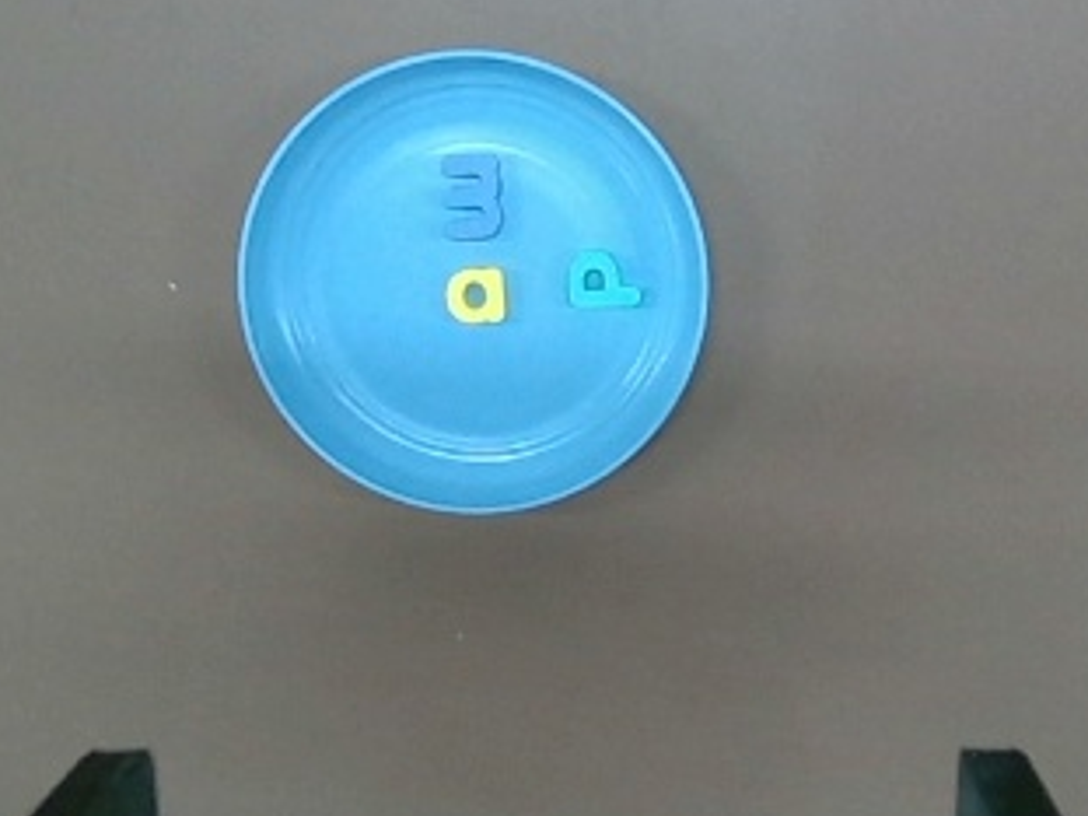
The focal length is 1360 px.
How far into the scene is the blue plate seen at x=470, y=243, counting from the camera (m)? Along the camera's viewing axis, the blue plate seen at x=470, y=243 is 0.585 m out.
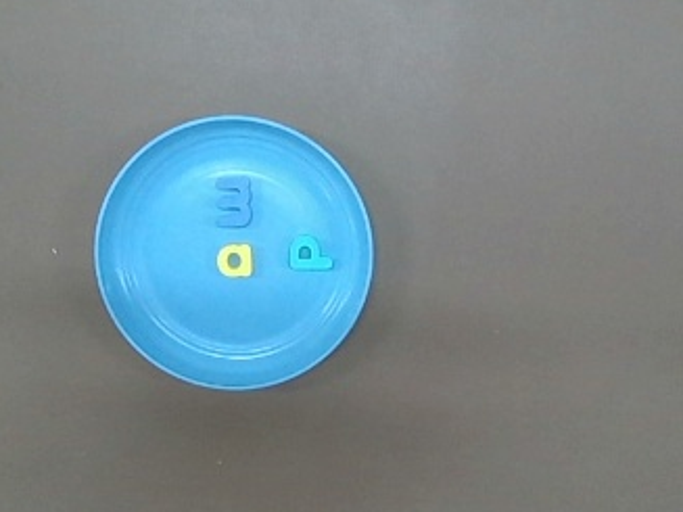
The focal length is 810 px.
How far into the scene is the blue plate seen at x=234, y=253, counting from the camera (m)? Along the camera's viewing axis, the blue plate seen at x=234, y=253 is 0.591 m out.
